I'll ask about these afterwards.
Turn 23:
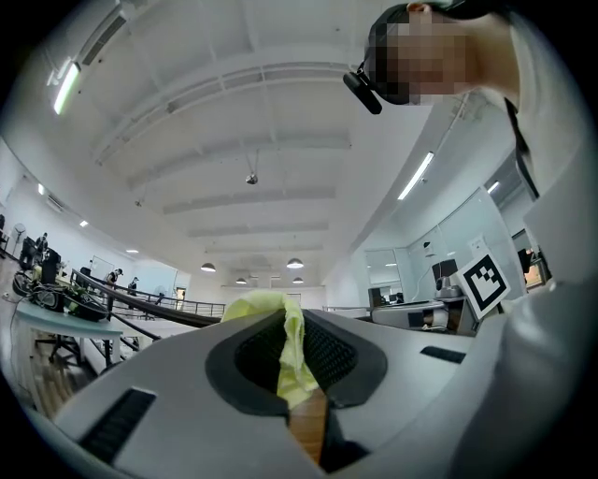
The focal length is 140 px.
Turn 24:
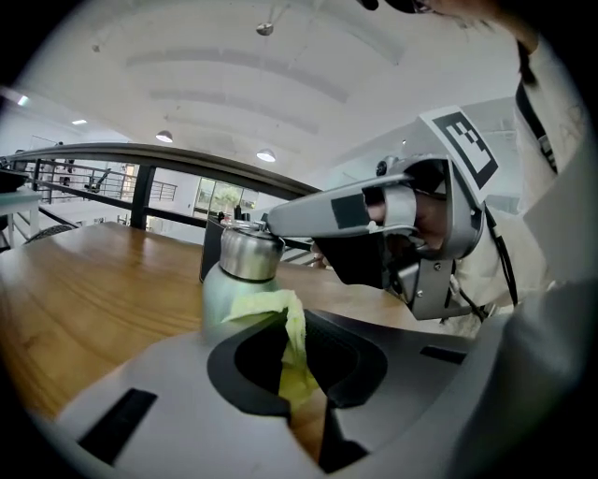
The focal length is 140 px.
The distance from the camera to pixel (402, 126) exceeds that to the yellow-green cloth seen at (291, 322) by 3 ft.
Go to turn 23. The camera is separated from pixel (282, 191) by 12 ft.
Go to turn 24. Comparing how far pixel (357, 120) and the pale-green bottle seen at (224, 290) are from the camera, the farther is pixel (357, 120).
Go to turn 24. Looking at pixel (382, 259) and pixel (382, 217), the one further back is pixel (382, 259).
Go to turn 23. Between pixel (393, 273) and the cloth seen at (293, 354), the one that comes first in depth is the cloth seen at (293, 354).
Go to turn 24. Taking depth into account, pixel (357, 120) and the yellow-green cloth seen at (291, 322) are 10 ft apart.
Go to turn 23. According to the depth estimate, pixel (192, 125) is 6 ft from the camera.
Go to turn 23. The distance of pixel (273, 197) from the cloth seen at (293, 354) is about 13 ft.
